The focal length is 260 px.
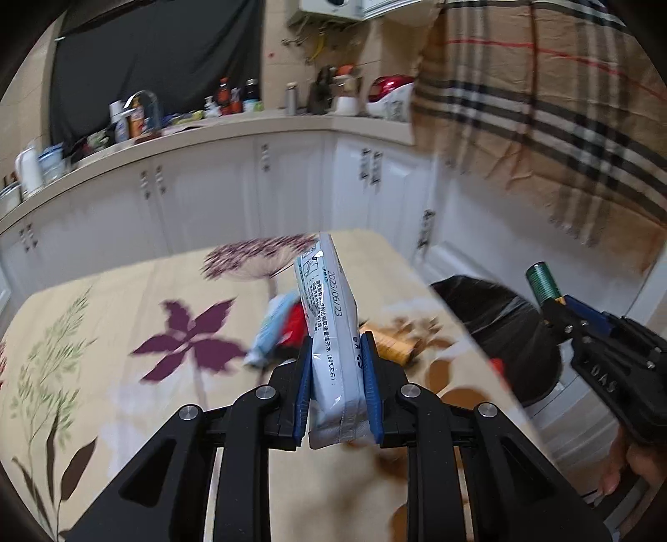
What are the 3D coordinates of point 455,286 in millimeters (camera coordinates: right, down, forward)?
(218, 13, 437)

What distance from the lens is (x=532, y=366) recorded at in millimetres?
334

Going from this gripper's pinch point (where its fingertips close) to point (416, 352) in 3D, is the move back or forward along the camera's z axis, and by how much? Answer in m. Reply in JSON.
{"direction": "forward", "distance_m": 0.090}

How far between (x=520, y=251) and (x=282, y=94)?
1484 mm

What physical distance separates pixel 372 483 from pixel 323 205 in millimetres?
1183

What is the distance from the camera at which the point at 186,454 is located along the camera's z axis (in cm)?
4.6

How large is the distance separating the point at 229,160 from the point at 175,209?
0.987 ft

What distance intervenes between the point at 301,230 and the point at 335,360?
1.174m

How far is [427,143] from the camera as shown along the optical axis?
522 millimetres

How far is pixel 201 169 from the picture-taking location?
0.840m

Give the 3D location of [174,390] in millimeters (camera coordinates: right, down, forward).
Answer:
(-141, 95, 173)

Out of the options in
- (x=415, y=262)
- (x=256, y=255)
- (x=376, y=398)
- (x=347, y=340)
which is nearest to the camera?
(x=376, y=398)

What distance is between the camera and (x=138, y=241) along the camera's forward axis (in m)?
0.846

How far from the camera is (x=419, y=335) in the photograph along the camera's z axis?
0.237 m

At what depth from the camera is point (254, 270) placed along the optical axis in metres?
0.313

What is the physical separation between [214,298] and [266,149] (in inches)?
34.09

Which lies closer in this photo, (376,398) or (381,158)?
(376,398)

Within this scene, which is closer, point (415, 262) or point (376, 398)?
point (376, 398)

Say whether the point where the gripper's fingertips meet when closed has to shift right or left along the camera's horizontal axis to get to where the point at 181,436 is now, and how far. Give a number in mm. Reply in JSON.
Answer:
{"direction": "left", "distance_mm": 43}

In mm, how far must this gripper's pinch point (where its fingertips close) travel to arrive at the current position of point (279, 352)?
87

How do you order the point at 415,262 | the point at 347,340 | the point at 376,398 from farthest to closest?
the point at 415,262 > the point at 347,340 > the point at 376,398

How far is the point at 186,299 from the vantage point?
265 mm

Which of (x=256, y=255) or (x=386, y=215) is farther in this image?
(x=386, y=215)

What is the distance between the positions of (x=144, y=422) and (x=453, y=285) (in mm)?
488

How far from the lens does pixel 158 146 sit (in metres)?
0.682

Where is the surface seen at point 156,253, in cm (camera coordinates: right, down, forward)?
(-79.7, -11.7, 92.3)

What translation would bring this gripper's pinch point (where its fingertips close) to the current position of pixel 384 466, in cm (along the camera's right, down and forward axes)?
(3.3, 9.4, 0.9)
